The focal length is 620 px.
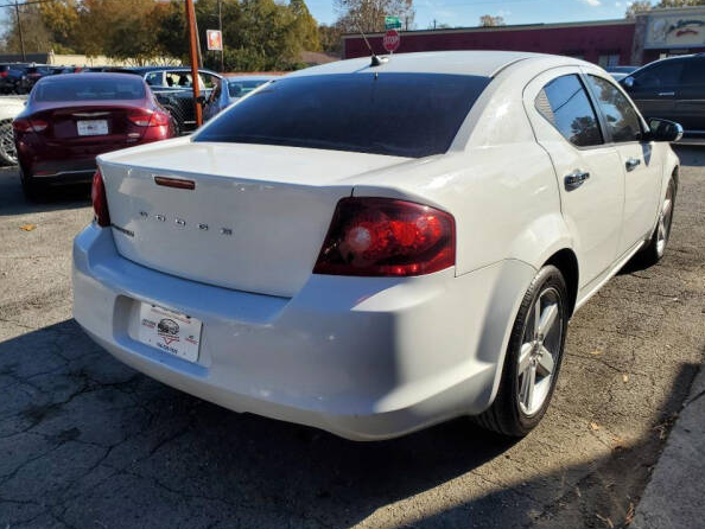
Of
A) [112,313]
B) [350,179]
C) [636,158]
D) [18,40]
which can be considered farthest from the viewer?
[18,40]

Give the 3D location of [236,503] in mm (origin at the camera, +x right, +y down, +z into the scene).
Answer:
(-411, 849, 2219)

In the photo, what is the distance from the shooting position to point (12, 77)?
34957 mm

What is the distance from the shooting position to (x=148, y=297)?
2246 mm

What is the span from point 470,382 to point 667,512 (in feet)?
2.70

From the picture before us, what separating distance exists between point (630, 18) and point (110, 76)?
3592 centimetres

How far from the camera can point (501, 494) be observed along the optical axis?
7.38 feet

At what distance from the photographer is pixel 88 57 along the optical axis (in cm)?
6880

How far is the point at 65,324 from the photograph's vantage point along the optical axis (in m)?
3.73

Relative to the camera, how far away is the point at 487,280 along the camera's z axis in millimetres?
2089

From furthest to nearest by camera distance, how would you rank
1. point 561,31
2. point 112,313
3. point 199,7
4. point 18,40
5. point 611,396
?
point 18,40 → point 199,7 → point 561,31 → point 611,396 → point 112,313

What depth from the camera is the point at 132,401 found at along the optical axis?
2.89m

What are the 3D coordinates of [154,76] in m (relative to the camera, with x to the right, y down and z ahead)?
(-4.42, -4.21, 13.93)

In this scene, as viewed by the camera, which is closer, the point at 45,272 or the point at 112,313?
the point at 112,313

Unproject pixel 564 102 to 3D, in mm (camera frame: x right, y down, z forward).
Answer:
(1040, -795, 3031)

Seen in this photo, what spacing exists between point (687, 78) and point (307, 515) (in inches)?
472

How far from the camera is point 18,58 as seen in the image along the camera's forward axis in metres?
74.7

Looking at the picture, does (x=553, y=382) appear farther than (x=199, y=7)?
No

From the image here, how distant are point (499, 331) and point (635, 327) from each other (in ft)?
6.39

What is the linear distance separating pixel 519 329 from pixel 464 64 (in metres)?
1.33

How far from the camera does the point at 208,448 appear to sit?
254 cm

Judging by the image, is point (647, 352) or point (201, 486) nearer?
point (201, 486)

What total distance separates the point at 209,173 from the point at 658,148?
3261 mm
